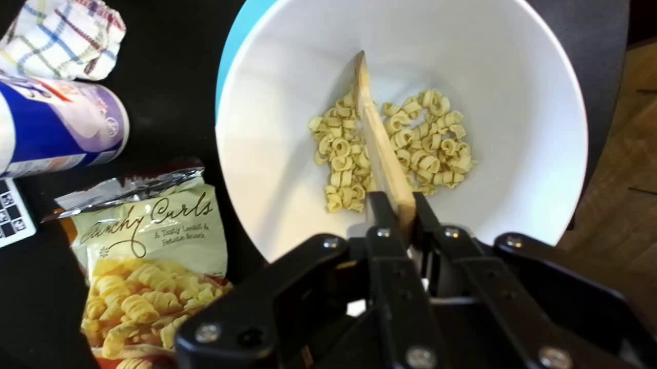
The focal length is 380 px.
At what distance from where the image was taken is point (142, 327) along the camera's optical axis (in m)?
0.479

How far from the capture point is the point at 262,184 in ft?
1.067

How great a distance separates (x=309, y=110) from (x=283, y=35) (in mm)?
89

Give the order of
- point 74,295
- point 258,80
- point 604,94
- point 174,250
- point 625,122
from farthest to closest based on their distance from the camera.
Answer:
point 625,122, point 74,295, point 174,250, point 604,94, point 258,80

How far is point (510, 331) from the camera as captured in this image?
76mm

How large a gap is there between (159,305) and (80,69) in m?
0.316

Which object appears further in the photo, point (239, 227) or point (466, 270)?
point (239, 227)

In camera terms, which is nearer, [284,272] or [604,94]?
[284,272]

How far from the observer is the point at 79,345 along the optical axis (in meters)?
0.579

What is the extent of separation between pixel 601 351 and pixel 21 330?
2.533 ft

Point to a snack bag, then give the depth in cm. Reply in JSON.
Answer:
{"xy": [154, 230], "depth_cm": 45.6}

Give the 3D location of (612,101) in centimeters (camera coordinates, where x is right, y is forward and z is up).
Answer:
(30.4, 40.7, 9.1)

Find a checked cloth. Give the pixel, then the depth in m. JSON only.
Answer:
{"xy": [66, 40], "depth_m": 0.481}

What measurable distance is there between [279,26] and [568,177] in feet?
0.854

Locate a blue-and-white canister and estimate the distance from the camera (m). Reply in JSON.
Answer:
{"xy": [66, 123], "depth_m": 0.407}

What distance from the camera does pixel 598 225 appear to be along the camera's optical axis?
1.133 m

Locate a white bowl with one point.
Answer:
(528, 154)

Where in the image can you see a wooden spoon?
(380,143)

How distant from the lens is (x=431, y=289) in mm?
135

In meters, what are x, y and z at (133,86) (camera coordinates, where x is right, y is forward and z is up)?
(-0.260, 0.494, 0.130)

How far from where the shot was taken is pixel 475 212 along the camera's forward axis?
0.377 metres

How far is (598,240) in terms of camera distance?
3.738 feet
